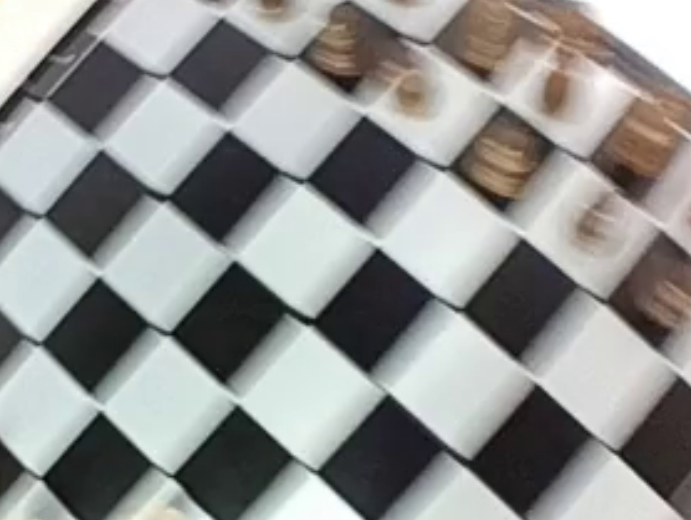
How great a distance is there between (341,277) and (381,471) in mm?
60

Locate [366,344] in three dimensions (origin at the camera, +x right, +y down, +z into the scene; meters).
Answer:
(0.006, 0.025, 0.257)

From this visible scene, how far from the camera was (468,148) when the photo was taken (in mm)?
269

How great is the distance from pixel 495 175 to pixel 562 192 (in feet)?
0.071

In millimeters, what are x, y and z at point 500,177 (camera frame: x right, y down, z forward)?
(48, -25, 261)

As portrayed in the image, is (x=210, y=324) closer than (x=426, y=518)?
No

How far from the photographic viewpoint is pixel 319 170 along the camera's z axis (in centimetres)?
27.3

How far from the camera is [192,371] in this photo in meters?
0.260

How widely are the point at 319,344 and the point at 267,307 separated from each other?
0.066ft

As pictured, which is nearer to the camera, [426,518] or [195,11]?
[426,518]

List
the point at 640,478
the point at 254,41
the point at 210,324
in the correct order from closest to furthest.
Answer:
the point at 640,478
the point at 210,324
the point at 254,41

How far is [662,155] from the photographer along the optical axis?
10.08 inches

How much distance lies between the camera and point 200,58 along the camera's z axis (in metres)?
0.288

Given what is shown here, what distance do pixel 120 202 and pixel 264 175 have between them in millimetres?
49

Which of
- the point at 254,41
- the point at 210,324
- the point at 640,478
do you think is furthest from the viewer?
the point at 254,41

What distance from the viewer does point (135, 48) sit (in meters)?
0.292

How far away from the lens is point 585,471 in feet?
0.795

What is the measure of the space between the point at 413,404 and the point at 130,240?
0.105m

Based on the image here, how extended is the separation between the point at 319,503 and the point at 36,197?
5.57 inches

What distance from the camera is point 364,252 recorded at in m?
0.265

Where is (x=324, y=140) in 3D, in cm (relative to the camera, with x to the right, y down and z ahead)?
(-0.6, -3.8, 27.5)

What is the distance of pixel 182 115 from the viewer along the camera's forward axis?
283 millimetres

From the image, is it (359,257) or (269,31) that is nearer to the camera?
(359,257)
